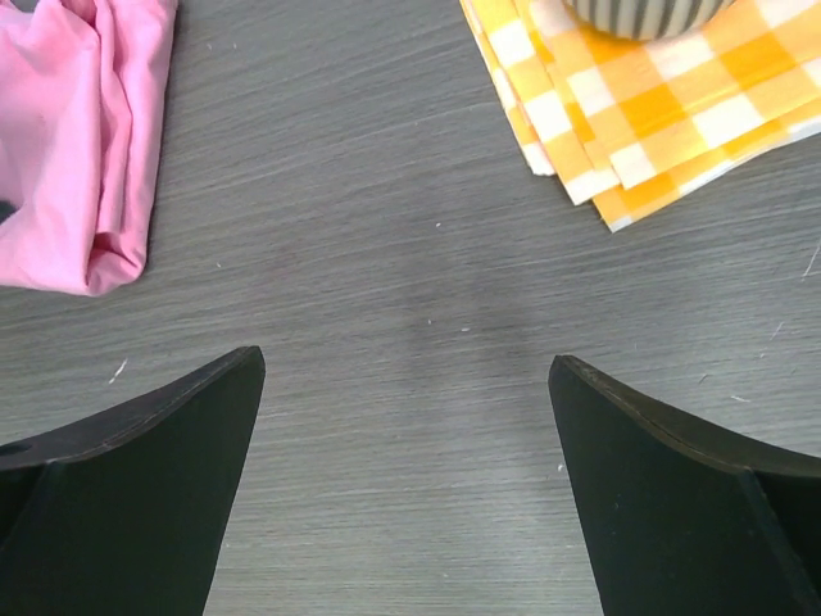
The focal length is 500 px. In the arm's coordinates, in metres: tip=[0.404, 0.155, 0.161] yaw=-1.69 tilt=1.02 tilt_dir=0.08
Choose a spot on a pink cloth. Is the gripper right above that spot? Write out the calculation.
Pink cloth: at (84, 63)
Going straight down, the gripper lands at: (485, 366)
Error right in the image ≈ -0.255 m
Error up in the image ≈ 0.197 m
Image right, in the arm's axes = (cos(yaw), sin(yaw)) = (cos(-1.69), sin(-1.69)) = (-0.119, -0.993)
Image up, in the arm's axes = (-sin(yaw), cos(yaw)) = (0.993, -0.119)
Move = error right × image right + error up × image up = -0.255 × (-0.119, -0.993) + 0.197 × (0.993, -0.119) = (0.226, 0.230) m
Target = tip + move = (0.404, 0.155) + (0.226, 0.230) = (0.630, 0.385) m
Length of the move = √(0.226² + 0.230²) = 0.322 m
Lined up (within 0.02 m)? 0.322 ≥ 0.02, so no
